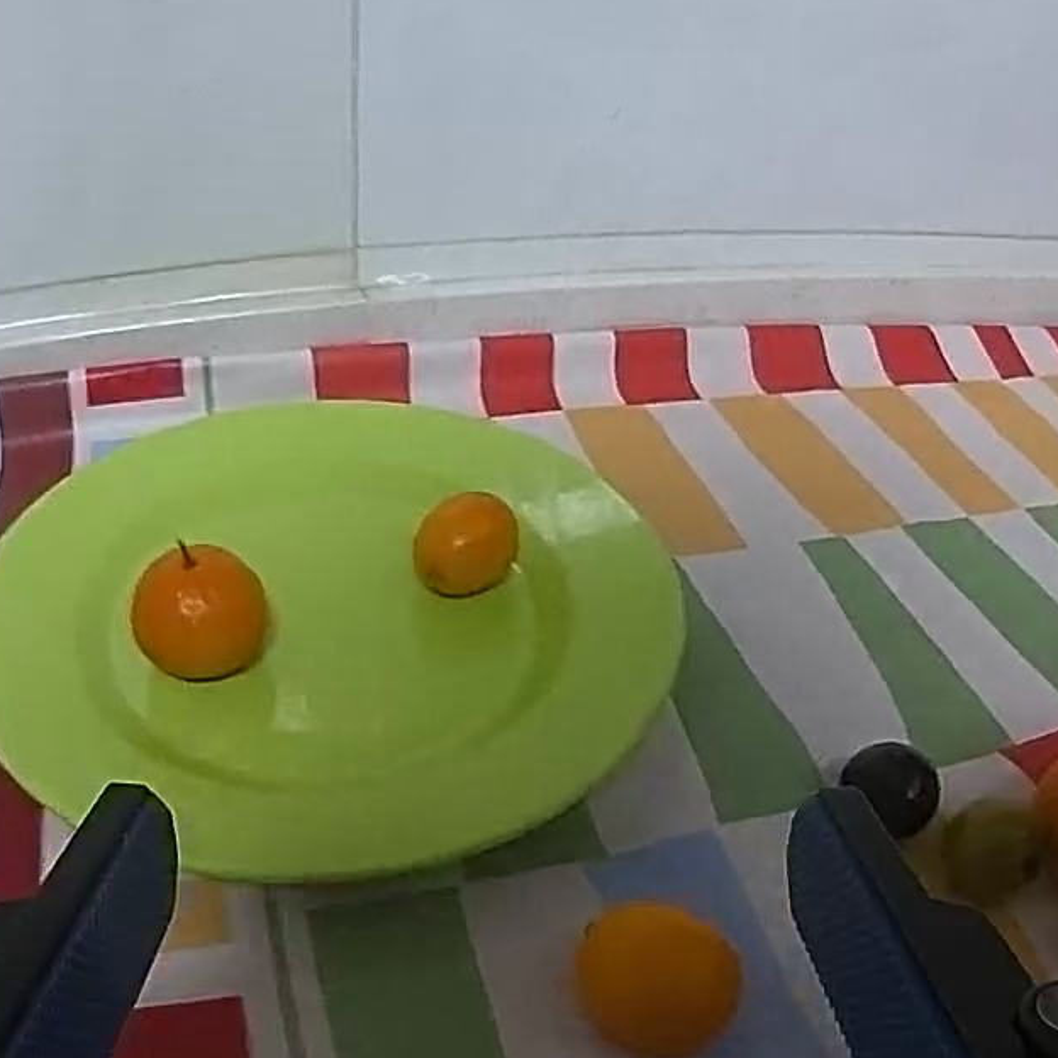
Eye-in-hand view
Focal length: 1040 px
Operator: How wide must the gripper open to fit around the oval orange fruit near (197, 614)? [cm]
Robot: 3.9 cm
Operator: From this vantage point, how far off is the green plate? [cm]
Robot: 28.6 cm
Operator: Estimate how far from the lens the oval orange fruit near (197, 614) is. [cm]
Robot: 28.2 cm
